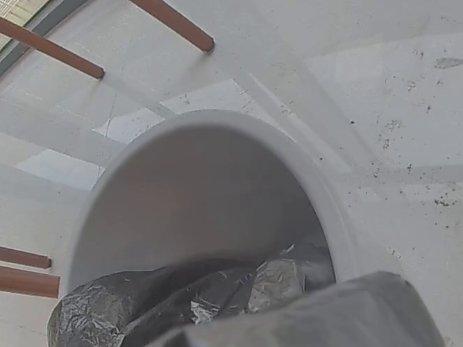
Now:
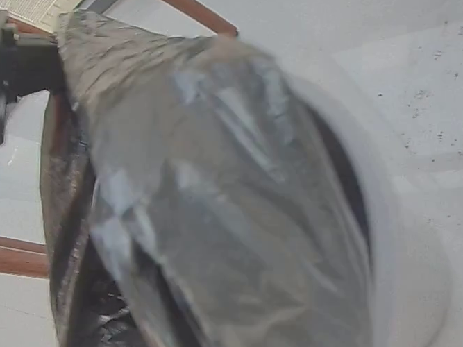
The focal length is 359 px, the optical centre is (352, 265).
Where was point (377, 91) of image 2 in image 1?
[349, 117]
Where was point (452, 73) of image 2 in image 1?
[424, 105]
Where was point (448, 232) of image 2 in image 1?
[411, 263]
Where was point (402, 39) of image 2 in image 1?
[378, 66]
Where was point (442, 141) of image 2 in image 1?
[411, 173]
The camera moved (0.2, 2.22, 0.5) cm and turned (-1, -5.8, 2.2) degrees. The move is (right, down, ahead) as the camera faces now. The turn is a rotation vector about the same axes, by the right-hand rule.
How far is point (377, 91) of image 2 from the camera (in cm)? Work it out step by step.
Same point in image 1: (349, 117)
Lens distortion: too large to triangulate
Depth by eye ~ 40.4 cm
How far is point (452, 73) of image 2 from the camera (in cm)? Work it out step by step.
Same point in image 1: (424, 105)
Lens distortion: too large to triangulate
Depth by eye ~ 36.6 cm
